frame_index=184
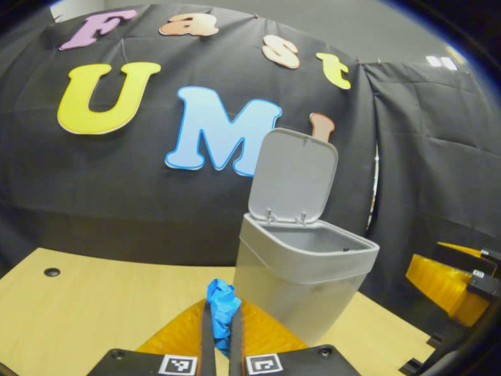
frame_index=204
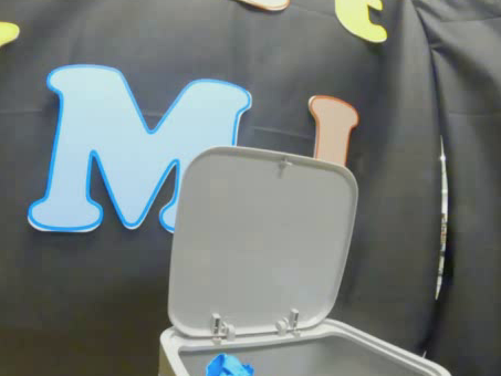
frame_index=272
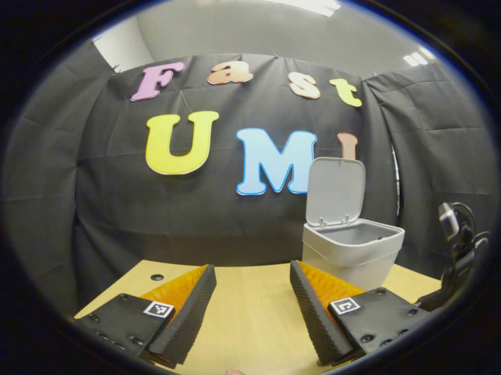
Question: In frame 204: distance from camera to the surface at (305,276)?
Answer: That's 40.3 cm.

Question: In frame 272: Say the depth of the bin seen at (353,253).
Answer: Looks like 25.3 cm.

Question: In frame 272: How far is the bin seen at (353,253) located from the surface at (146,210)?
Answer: Roughly 77.4 cm.

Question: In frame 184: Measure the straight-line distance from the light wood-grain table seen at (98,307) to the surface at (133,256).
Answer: Roughly 29.3 cm in a straight line.

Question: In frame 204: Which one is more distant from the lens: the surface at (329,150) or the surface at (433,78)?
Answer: Probably the surface at (433,78).

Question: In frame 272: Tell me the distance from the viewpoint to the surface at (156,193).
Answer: Estimated at 65.5 cm.

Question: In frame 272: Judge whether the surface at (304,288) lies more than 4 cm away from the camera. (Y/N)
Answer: Y

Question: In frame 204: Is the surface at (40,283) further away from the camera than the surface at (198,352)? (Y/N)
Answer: Y

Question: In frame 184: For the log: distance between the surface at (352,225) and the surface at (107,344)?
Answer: ~126.1 cm

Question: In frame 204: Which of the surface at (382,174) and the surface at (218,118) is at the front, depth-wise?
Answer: The surface at (218,118) is closer.

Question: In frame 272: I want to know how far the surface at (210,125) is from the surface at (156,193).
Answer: It's about 42.1 cm.

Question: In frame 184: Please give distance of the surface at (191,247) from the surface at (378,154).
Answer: My estimate is 117.0 cm.

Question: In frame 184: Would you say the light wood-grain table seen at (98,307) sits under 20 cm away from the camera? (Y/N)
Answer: N

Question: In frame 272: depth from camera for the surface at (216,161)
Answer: Approximately 70.8 cm.

